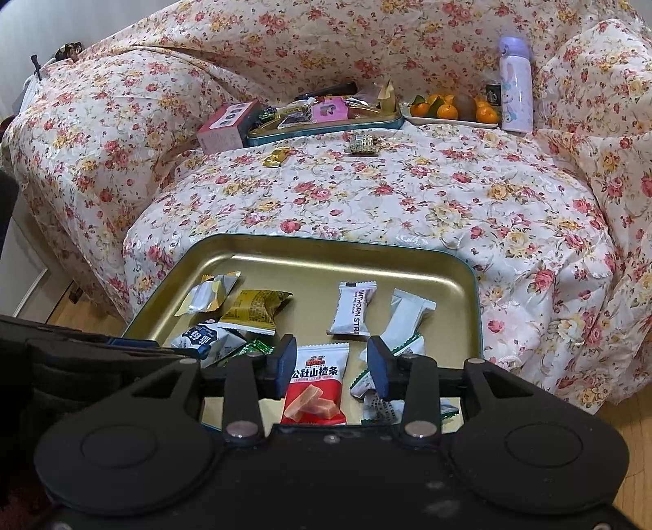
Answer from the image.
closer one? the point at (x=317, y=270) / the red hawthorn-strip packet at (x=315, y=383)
the red hawthorn-strip packet at (x=315, y=383)
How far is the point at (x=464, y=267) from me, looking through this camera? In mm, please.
approximately 268 mm
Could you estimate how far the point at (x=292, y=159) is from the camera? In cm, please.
approximately 48.7 cm
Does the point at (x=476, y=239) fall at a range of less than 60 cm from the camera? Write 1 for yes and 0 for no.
1
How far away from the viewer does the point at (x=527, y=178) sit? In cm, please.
approximately 33.7 cm
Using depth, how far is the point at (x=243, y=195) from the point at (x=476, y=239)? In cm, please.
approximately 32.3 cm
